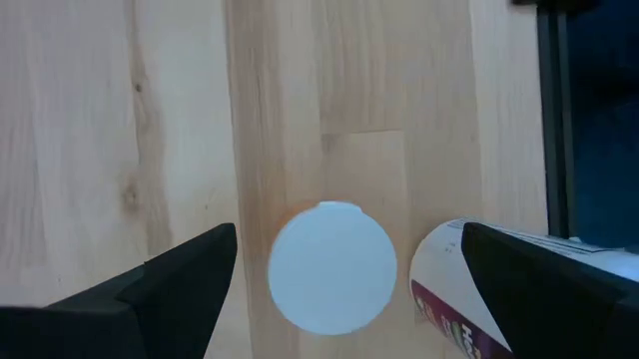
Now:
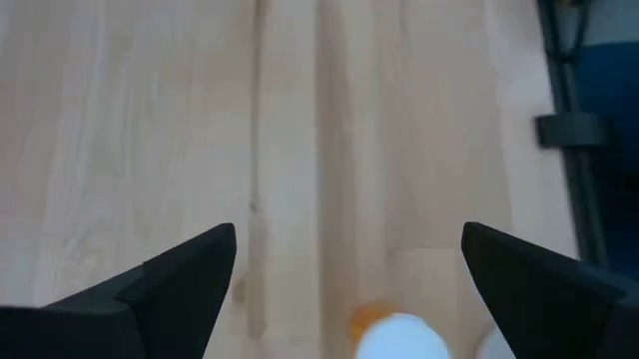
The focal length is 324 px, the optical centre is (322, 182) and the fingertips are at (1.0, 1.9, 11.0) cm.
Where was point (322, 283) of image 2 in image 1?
[241, 181]
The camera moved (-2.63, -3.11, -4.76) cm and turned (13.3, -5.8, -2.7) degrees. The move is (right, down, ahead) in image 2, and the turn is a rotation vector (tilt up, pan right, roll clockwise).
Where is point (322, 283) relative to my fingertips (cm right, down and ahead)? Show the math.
Match in image 1: (241, 181)
Lens distortion: small
With the camera's turn undone = (241, 181) rotated by (-13.3, 5.8, 2.7) degrees = (272, 254)
Disparity in x = 272 - 322 = -50 px
Pixels from centre = 272 - 322 = -50 px
Depth = (focal length * move right - pixels from centre * move ahead) / disparity = (324 * (-2.63) - (-50) * (-4.76)) / (-50) = (-852.12 - 238) / (-50) = -1090.12 / (-50) = 21.8 cm
Right of the camera = (x - centre x) * depth / focal length = (322 - 322) * 21.8 / 324 = 0.0 cm
Down from the camera = (y - centre y) * depth / focal length = (283 - 182) * 21.8 / 324 = 6.8 cm
From the fingertips = (right, down, depth) - fingertips = (0.0, 6.8, 21.8) - (1.0, 1.9, 11.0) = (-1.0, 4.9, 10.8) cm
Would closing now pinch that exact spot? no
